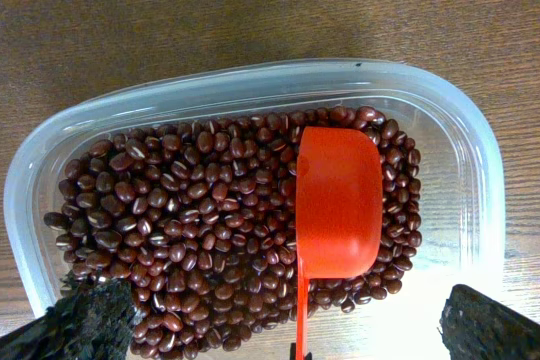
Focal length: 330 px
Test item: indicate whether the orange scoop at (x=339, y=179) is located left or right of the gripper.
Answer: Right, that's it.
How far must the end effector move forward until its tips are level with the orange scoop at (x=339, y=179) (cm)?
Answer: About 2.4 cm along the axis.
